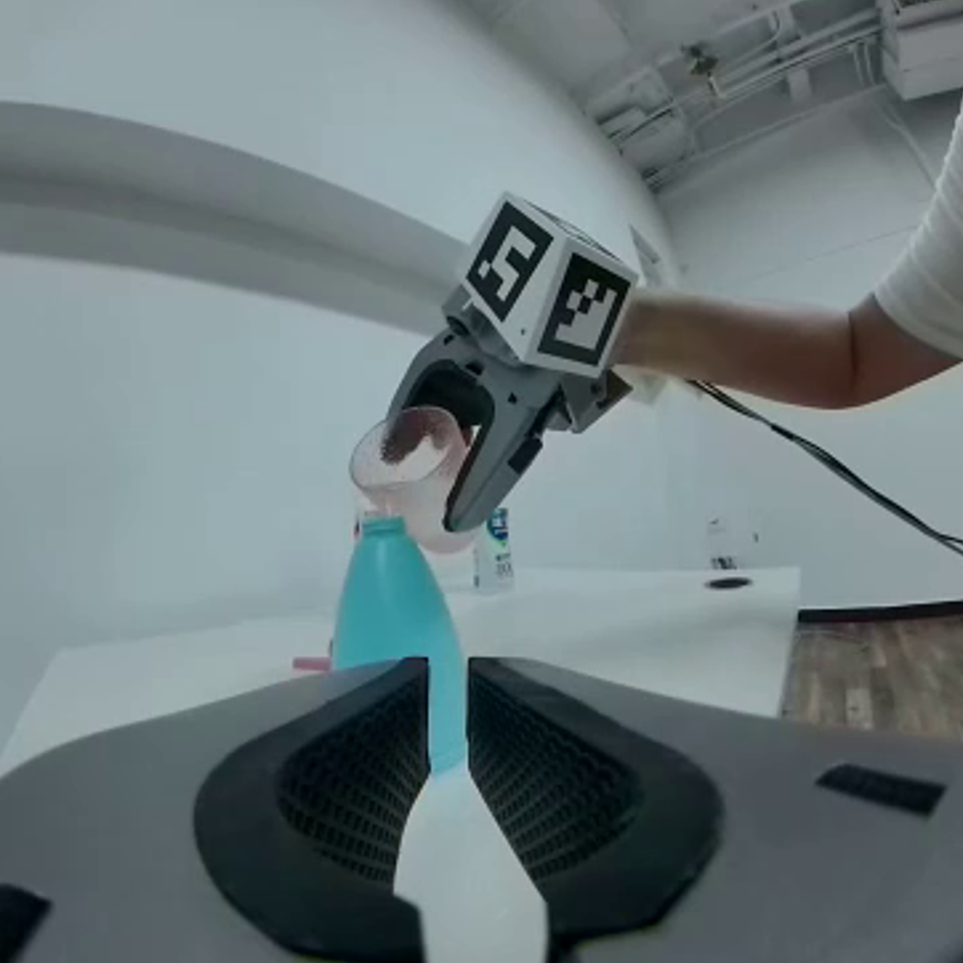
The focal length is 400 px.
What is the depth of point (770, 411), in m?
1.945
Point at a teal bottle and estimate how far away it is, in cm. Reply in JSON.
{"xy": [392, 615], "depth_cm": 19.9}
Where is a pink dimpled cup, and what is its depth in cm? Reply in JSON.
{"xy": [405, 464], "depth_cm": 26.0}
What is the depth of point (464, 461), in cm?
24.6
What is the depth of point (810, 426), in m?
1.792
